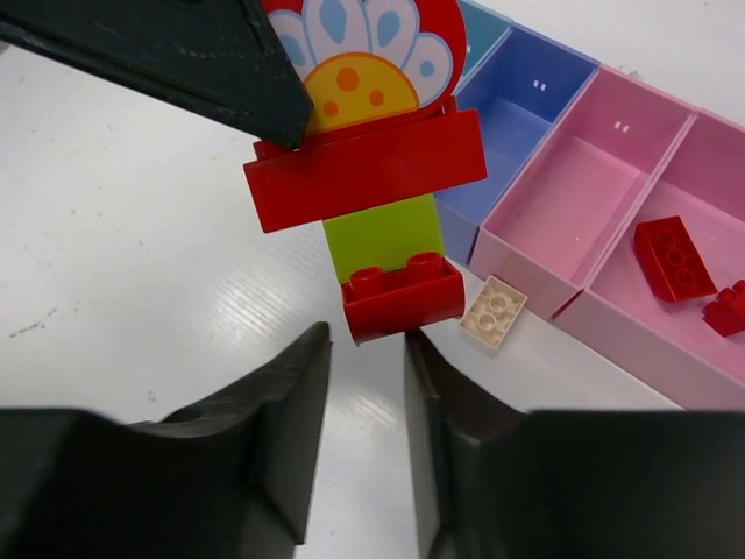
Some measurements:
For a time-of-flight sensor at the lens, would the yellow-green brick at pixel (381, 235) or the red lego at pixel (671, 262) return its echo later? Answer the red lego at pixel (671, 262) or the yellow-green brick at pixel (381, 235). the red lego
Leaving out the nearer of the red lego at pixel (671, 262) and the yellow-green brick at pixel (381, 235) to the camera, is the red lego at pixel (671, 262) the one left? yes
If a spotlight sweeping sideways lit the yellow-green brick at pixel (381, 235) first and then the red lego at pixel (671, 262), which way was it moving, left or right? right
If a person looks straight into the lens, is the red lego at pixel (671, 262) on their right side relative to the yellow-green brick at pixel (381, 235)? no
